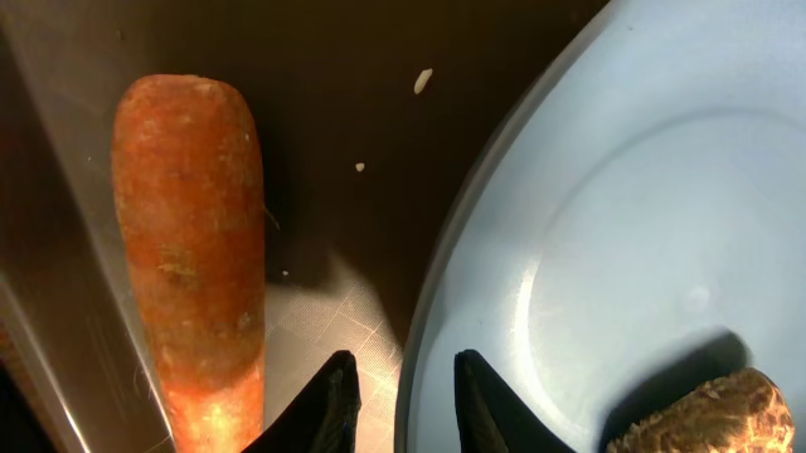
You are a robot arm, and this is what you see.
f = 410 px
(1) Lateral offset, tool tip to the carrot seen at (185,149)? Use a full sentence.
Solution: With respect to the gripper tips, the lateral displacement of the carrot seen at (185,149) is 0.039 metres to the left.
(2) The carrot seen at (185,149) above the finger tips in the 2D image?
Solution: Yes.
